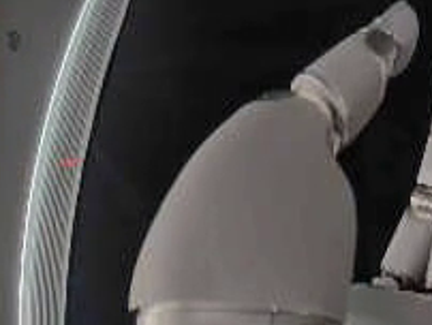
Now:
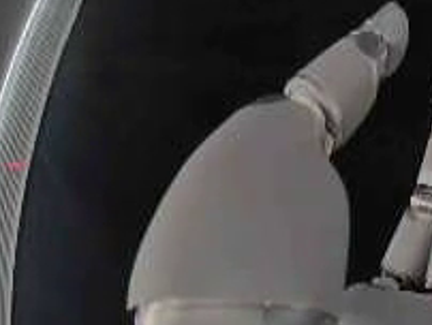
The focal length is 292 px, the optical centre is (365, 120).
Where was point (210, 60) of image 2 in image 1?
[252, 53]
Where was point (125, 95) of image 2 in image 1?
[173, 88]
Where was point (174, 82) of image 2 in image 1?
[219, 74]
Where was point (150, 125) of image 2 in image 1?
[198, 115]
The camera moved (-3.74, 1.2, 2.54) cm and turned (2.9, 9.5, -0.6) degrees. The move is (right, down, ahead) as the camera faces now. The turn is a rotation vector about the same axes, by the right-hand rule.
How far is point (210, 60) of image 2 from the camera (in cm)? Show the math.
Same point in image 1: (252, 53)
Lens distortion: too large to triangulate
Depth ≈ 84.5 cm
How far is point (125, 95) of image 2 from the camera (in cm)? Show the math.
Same point in image 1: (173, 88)
Lens distortion: too large to triangulate
Depth ≈ 84.5 cm
